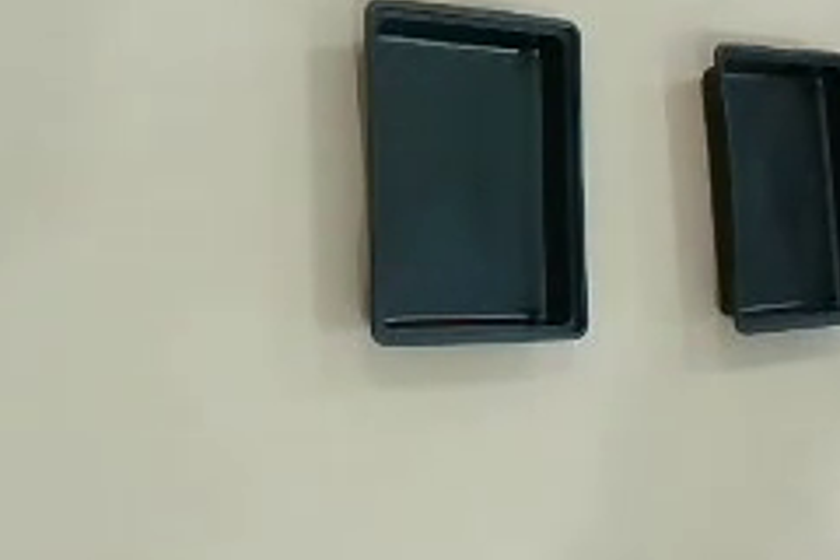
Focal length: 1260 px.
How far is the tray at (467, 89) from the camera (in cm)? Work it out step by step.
Physical size ≈ 12.5 cm
Opposite edges: (369, 174), (579, 169)
Apparent size = √((579 - 369)² + (174 - 169)²) = 210 px
Depth = focal length × physical size / apparent size = 1260 × 12.5 / 210 = 75.0 cm
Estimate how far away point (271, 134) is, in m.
0.667
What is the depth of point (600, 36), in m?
0.780
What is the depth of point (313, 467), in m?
0.679
